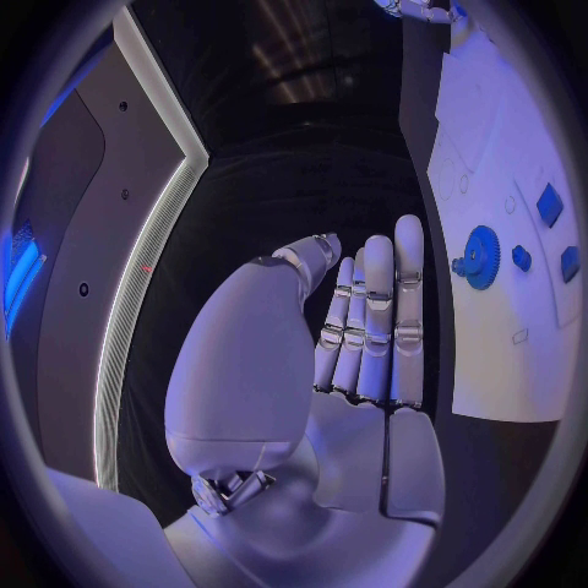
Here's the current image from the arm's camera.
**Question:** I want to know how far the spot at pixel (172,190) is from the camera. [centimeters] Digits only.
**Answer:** 131.3

